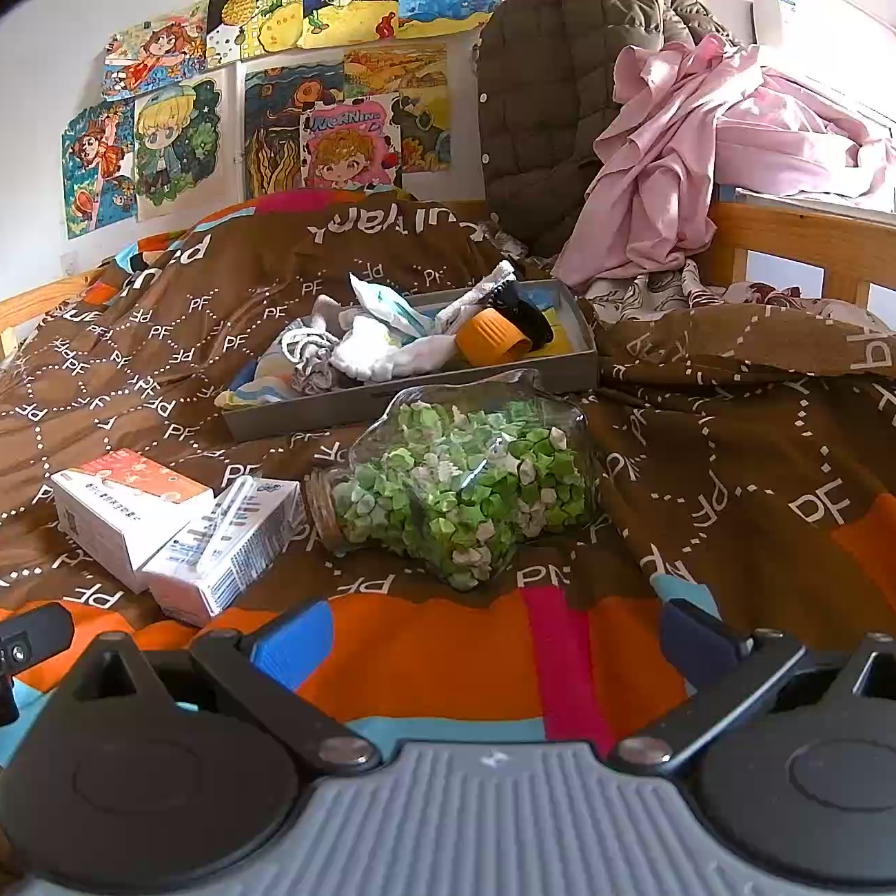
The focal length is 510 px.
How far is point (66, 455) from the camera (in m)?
0.355
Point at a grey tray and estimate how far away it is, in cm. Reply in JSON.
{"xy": [575, 371], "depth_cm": 42.2}
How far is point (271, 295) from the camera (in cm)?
66.0
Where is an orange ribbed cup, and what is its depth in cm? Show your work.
Location: (487, 340)
Endpoints: (467, 361), (513, 324)
Size in the image = √((513 − 467)² + (361 − 324)²) = 59 px
Physical size ≈ 4.9 cm
Distance from the camera = focal length × physical size ÷ size in the image = 510 × 4.9 ÷ 59 = 42.4 cm
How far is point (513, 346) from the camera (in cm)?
42.2
